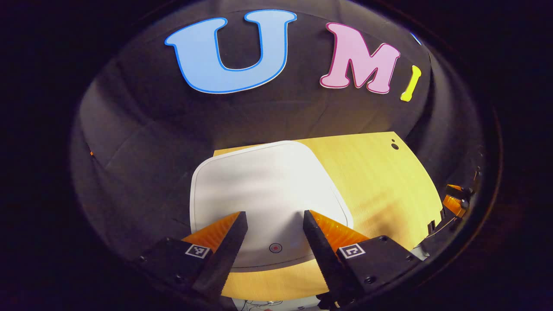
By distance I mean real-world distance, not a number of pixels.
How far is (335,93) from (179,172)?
807 mm

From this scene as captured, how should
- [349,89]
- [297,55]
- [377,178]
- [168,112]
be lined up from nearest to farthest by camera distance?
1. [297,55]
2. [168,112]
3. [349,89]
4. [377,178]

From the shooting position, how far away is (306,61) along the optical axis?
290 millimetres

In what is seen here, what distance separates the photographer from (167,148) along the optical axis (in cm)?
47.2

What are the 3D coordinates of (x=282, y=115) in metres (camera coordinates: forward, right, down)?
(0.479, 0.022, -0.182)

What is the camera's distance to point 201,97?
1.106ft

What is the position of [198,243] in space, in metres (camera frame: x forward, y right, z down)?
(0.076, -0.062, 0.075)

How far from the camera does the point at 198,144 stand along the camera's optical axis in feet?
1.719

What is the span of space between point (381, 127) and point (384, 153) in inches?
7.24

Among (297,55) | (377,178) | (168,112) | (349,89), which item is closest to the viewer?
(297,55)

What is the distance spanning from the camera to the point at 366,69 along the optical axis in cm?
29.5

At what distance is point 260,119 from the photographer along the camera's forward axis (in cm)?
48.2

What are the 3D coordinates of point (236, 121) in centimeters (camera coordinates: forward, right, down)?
(46.8, -14.5, -15.4)

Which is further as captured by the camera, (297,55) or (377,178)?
(377,178)

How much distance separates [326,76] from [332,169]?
422mm

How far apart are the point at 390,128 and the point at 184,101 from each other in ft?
3.489

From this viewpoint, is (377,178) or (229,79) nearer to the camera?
(229,79)

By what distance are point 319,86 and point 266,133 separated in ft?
0.983

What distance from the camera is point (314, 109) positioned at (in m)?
0.477

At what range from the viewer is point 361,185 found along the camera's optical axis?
0.500 meters

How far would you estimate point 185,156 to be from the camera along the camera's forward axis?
560mm

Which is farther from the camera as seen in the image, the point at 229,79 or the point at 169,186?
the point at 169,186

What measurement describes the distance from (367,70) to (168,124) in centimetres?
74.0
